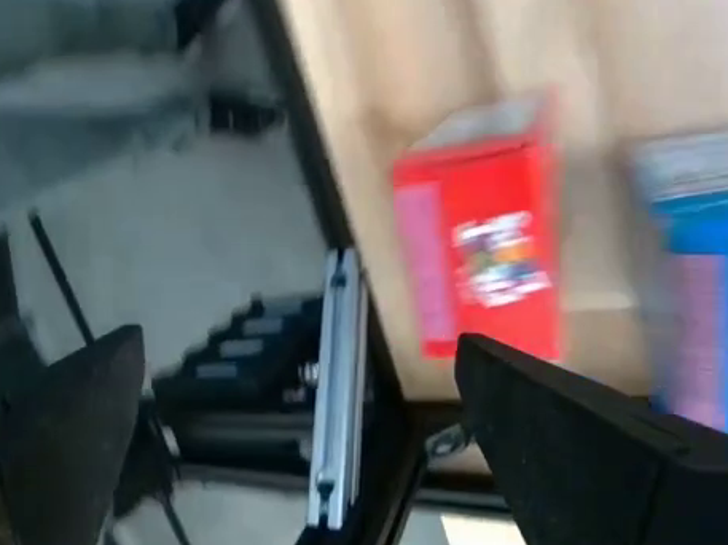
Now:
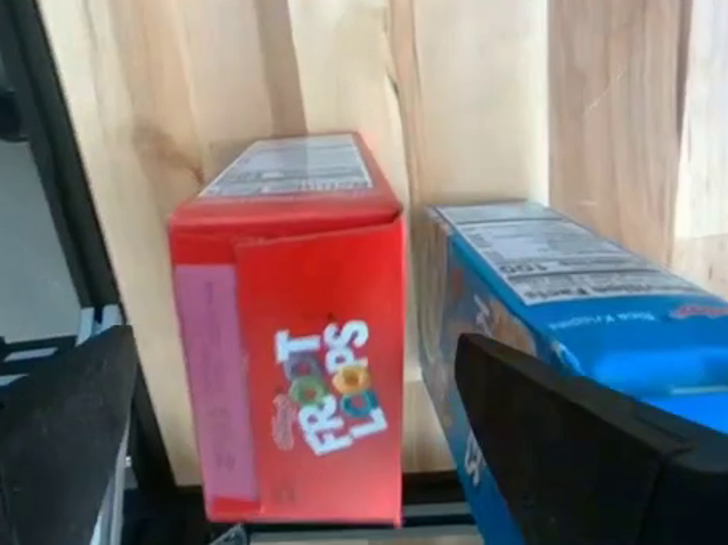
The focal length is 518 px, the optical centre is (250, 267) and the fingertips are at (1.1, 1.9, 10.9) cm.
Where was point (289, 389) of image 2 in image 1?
[468, 262]
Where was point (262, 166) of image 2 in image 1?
[458, 124]
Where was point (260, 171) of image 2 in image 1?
[456, 127]
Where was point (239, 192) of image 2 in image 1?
[434, 142]
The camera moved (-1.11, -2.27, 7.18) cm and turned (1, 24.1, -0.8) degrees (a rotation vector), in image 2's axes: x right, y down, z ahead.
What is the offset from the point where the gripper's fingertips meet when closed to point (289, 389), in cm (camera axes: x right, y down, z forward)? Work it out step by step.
In image 1: (468, 262)
Lens distortion: small
Without the rotation = (468, 262) rotated by (-1, -24.1, 0.8) degrees = (238, 273)
Parallax in y = 273 - 389 = -116 px
Pixels from centre = 273 - 267 = 6 px
Depth = (focal length * move down - pixels from centre * move ahead) / parallax = (518 * (-2.27) - 6 * 7.18) / (-116) = (-1175.86 - 43.08) / (-116) = -1218.94 / (-116) = 10.5 cm
Right of the camera = (x - centre x) * depth / focal length = (289 - 250) * 10.5 / 518 = 0.8 cm
Down from the camera = (y - centre y) * depth / focal length = (389 - 267) * 10.5 / 518 = 2.5 cm
From the fingertips = (right, down, depth) - fingertips = (0.8, 2.5, 10.5) - (1.1, 1.9, 10.9) = (-0.3, 0.6, -0.4) cm
Would the fingertips close on that exact spot? yes
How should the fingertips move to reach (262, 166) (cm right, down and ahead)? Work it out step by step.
In image 1: (458, 124)
Lens distortion: small
Without the rotation = (458, 124) rotated by (-1, -24.1, 0.8) degrees = (231, 145)
Parallax in x = 231 - 262 = -31 px
Pixels from centre = 231 - 250 = -19 px
Depth = (focal length * move right - pixels from centre * move ahead) / parallax = (518 * (-1.11) - (-19) * 7.18) / (-31) = (-574.98 - (-136.42)) / (-31) = -438.56 / (-31) = 14.1 cm
Right of the camera = (x - centre x) * depth / focal length = (262 - 250) * 14.1 / 518 = 0.3 cm
Down from the camera = (y - centre y) * depth / focal length = (166 - 267) * 14.1 / 518 = -2.7 cm
From the fingertips = (right, down, depth) - fingertips = (0.3, -2.7, 14.1) - (1.1, 1.9, 10.9) = (-0.8, -4.6, 3.2) cm
Would the fingertips close on that exact spot? no
